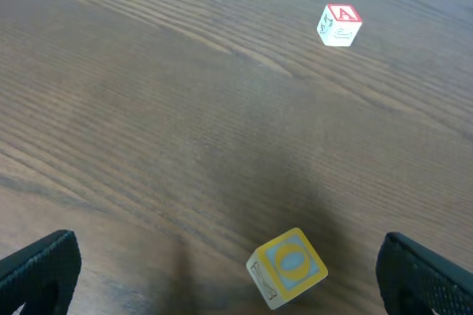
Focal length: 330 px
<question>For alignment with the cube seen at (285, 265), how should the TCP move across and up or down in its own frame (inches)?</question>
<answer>right by 1.3 inches, then down by 2.5 inches</answer>
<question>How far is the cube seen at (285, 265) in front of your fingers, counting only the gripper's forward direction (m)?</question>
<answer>approximately 0.052 meters</answer>
